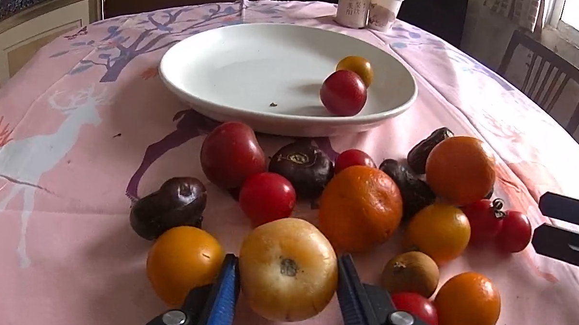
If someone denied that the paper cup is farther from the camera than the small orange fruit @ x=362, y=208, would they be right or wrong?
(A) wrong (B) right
A
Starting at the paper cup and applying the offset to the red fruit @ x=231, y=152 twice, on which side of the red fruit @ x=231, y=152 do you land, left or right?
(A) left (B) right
A
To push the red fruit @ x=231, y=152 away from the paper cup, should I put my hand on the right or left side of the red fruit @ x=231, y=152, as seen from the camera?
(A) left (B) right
B
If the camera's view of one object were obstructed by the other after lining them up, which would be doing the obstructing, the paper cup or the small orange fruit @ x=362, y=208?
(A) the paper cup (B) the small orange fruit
B
